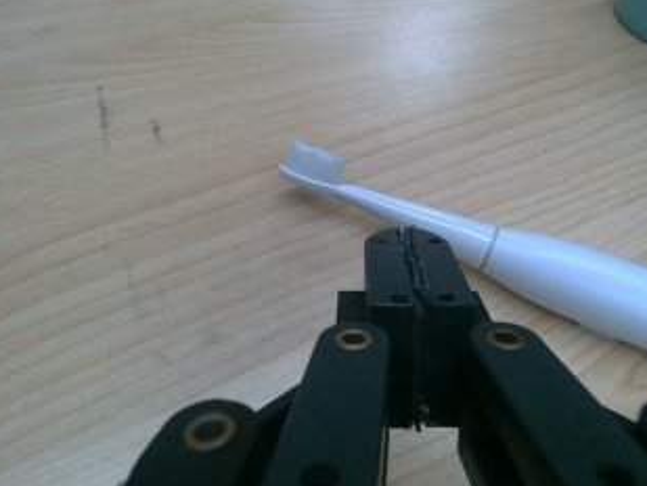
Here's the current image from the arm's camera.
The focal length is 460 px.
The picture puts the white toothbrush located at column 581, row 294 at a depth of 138 mm.
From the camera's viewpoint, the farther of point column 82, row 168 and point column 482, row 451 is point column 82, row 168.
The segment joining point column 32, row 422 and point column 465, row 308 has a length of 135 mm.
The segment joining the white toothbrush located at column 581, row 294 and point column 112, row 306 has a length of 154 mm.
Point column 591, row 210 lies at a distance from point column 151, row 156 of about 181 mm.
